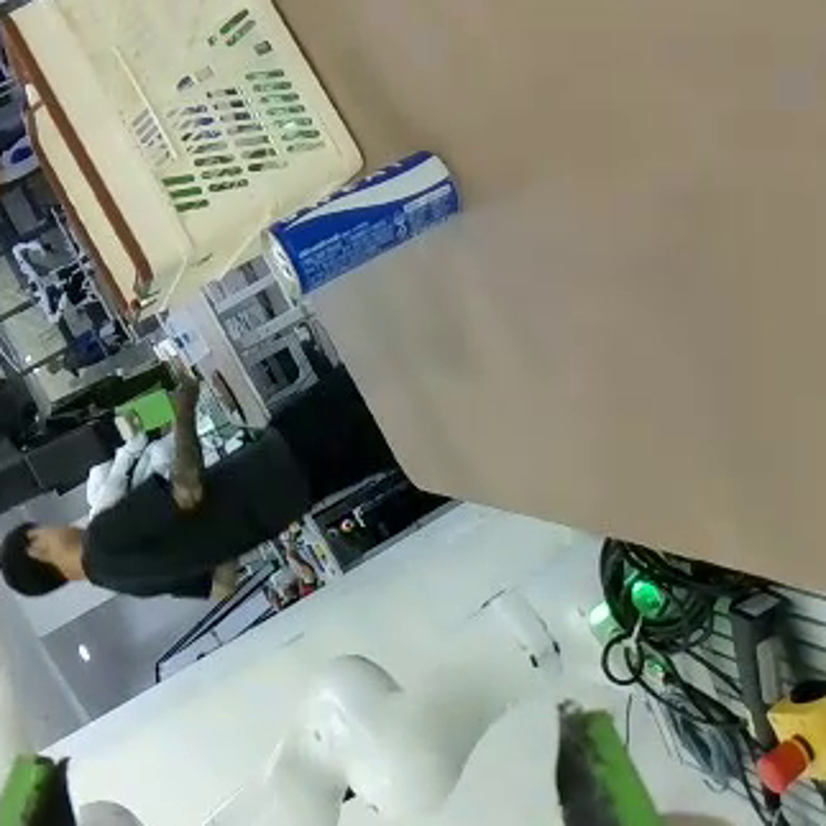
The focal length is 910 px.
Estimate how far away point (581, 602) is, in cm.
94.5
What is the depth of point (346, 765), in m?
0.877
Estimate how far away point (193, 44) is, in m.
0.668
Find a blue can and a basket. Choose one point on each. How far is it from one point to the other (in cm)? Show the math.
Blue can: at (364, 221), depth ~ 58.0 cm
Basket: at (185, 106), depth ~ 67.3 cm
Gap in the image plane ~ 18.8 cm
Depth gap = 67.3 - 58.0 = 9.3 cm
Distance = sqrt(gap in the image plane**2 + depth gap**2) = sqrt(18.8**2 + 9.3**2) = 21.0 cm
